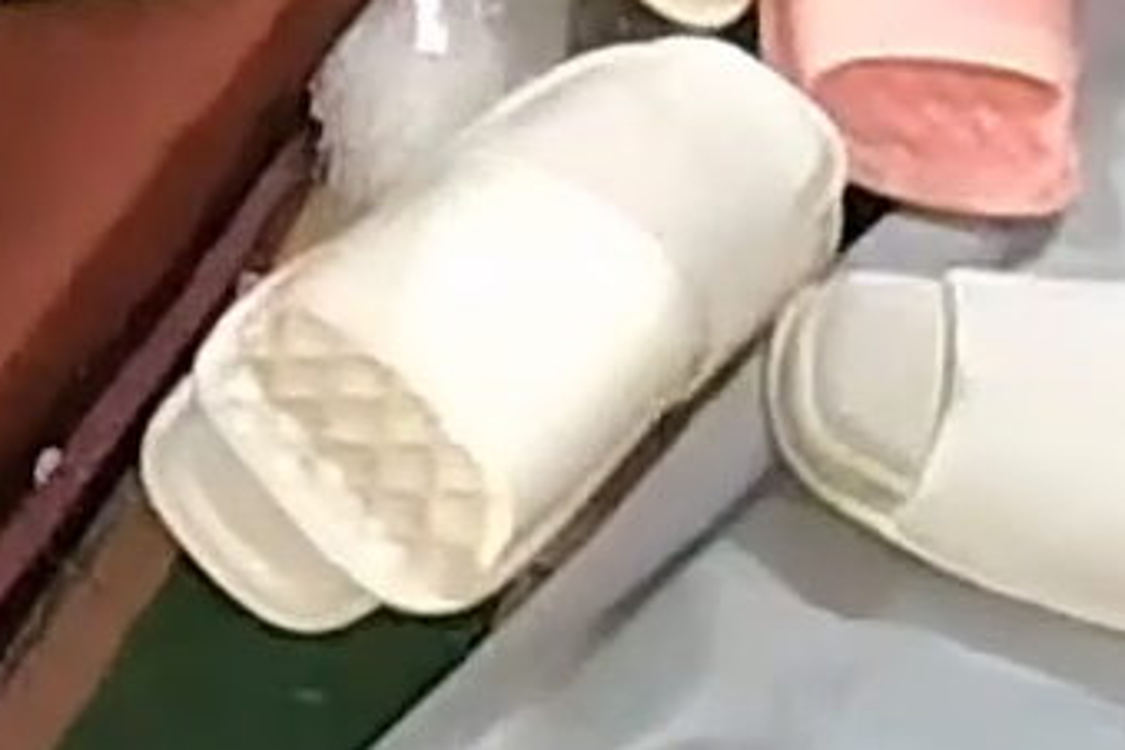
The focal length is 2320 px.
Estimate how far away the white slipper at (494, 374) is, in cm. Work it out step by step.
Edge pixels: (753, 56), (221, 593)
Physical span across the view: about 20.4 cm
Span in pixels = sqrt((753 - 221)^2 + (593 - 56)^2) = 756 px
Distance = focal length * physical span / span in pixels = 2320 * 20.4 / 756 = 62.6 cm
